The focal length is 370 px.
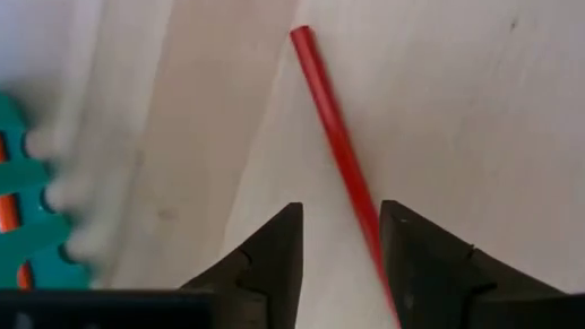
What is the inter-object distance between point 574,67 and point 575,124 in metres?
0.02

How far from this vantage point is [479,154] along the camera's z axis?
0.393ft

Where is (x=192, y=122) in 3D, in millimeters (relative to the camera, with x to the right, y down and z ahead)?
(-40, -17, 147)

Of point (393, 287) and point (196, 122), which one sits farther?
point (196, 122)

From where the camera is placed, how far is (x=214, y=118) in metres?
0.14

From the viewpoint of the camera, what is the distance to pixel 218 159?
0.15 m

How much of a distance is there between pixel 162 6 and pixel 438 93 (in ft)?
0.35

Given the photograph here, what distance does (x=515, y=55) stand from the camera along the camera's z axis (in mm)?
112

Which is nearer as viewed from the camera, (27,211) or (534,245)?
(534,245)

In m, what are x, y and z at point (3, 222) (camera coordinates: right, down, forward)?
(-0.136, 0.027, 0.174)

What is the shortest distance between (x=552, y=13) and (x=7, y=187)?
8.06 inches

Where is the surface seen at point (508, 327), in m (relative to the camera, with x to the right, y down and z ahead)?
(0.026, 0.020, 0.044)

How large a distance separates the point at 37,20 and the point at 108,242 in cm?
10.2

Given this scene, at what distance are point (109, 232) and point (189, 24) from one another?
100mm

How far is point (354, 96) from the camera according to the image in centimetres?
12.8

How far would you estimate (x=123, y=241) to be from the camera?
0.17 meters

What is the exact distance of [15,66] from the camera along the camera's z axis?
16.7 cm

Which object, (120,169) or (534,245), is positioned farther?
(120,169)

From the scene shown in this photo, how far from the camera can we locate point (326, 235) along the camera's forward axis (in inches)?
5.51

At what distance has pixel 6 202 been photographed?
174 millimetres

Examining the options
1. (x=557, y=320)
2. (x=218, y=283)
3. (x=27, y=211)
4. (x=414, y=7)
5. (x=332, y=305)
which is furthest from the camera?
(x=27, y=211)

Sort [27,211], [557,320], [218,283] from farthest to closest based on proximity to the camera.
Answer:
[27,211] → [218,283] → [557,320]
